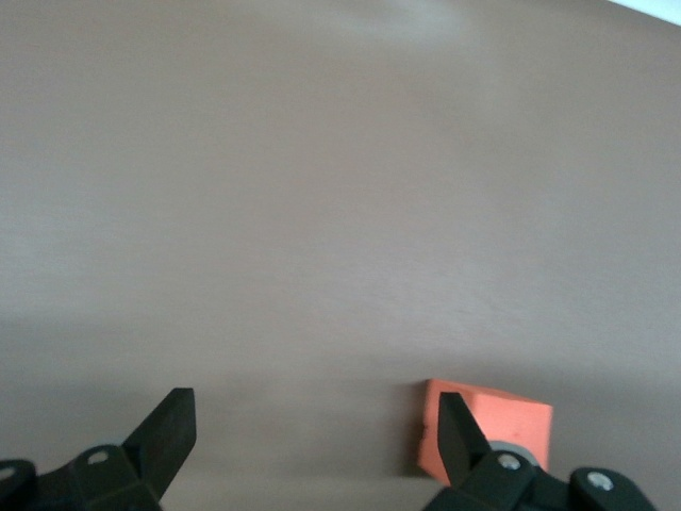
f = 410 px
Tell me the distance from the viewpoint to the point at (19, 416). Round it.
Looks like 10 in.
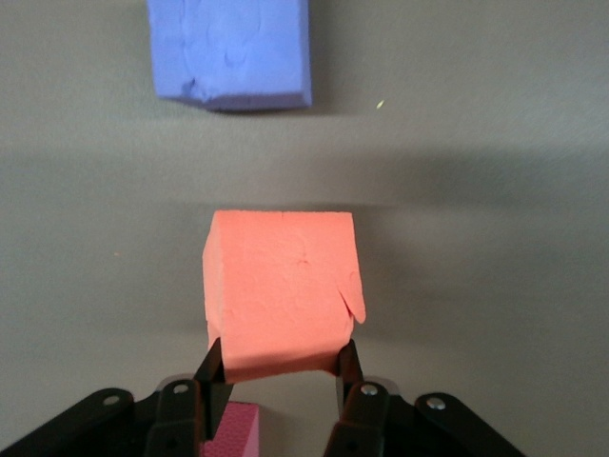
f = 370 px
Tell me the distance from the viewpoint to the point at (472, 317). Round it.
Looks like 9 in.
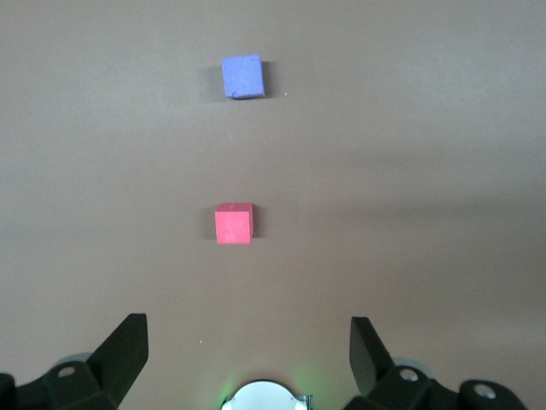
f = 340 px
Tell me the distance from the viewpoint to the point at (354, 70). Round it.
Looks like 23 in.
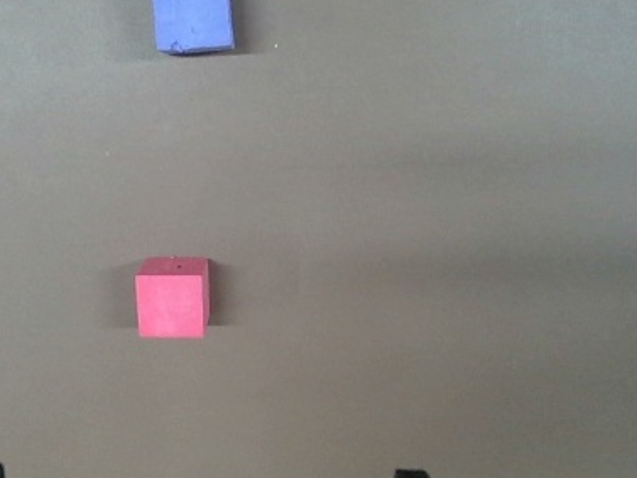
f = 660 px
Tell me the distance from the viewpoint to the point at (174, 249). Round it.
Looks like 25 in.
